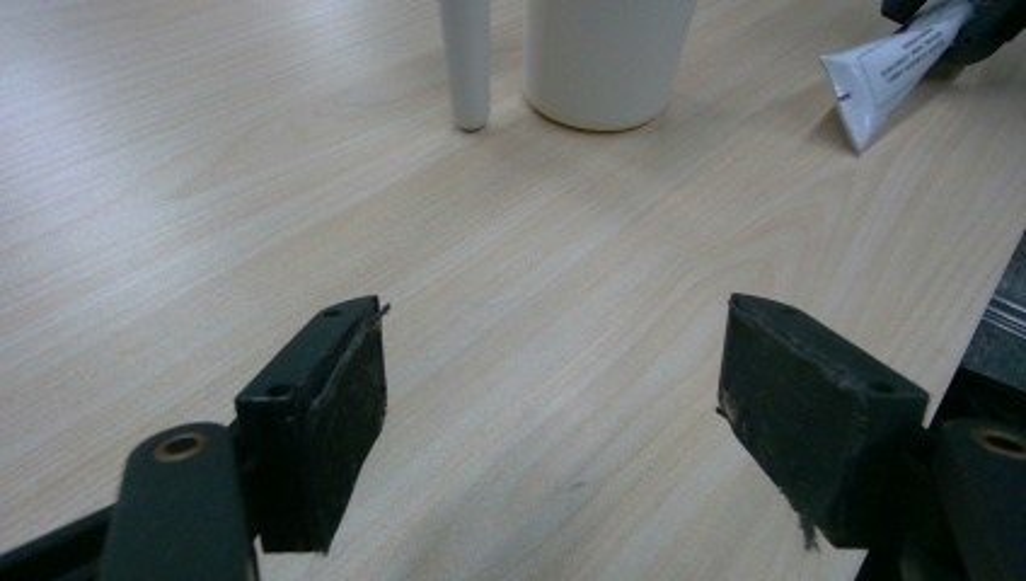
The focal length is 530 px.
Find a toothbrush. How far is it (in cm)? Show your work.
Pixel: (465, 90)
Edge pixels: (448, 65), (490, 65)
Size in pixels = 490 - 448 = 42 px
Actual size ~ 1.7 cm
Distance = focal length * actual size / size in pixels = 530 * 1.7 / 42 = 21.5 cm
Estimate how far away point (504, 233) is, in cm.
19.6
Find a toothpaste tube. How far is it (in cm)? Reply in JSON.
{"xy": [874, 71], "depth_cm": 23.4}
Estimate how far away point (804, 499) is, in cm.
7.5
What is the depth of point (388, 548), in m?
0.12
